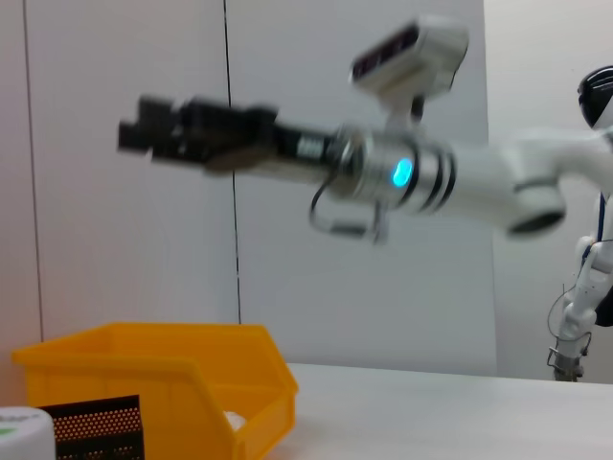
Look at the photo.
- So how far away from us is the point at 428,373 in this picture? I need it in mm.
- approx. 818 millimeters
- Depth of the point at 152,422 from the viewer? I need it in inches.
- approx. 18.7 inches
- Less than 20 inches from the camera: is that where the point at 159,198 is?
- no
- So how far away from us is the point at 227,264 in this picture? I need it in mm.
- approx. 946 millimeters
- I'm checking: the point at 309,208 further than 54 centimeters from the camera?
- yes
